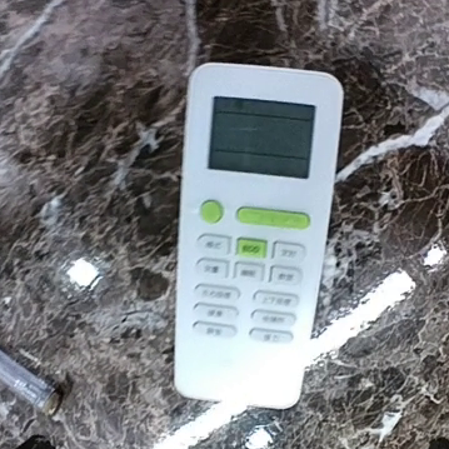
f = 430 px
- How far is the screwdriver from where the picture was taken?
- 19.8 centimeters
- Tell me the distance from the viewpoint to the remote.
- 14.7 centimeters
- what is distance between the screwdriver at [26, 384] and the remote at [263, 124]
- 17.3 centimeters
- Before the grasp: does the remote fit within a 3 centimeters grip aperture? (Y/N)
- N
